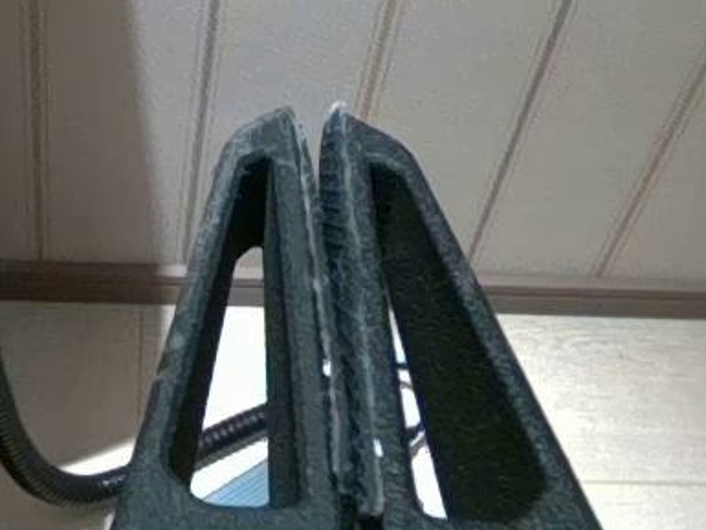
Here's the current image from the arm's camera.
**Can you estimate how far the surface at (x=497, y=70) is from the surface at (x=613, y=167), in centimeters? Answer in JSON.**
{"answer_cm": 16.4}

**Is the surface at (x=158, y=142) less than 70 centimeters away from where the picture was taken? Answer in JSON.**
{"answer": false}

**Range to the surface at (x=613, y=167), in centimeters? Answer in JSON.**
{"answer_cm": 100.7}

**is the surface at (x=314, y=66) closer than 210 centimeters to the camera
Answer in JSON.**
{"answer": true}

**Looking at this photo, what's the depth of the surface at (x=686, y=215), in centimeters? Answer in JSON.**
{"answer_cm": 106.9}

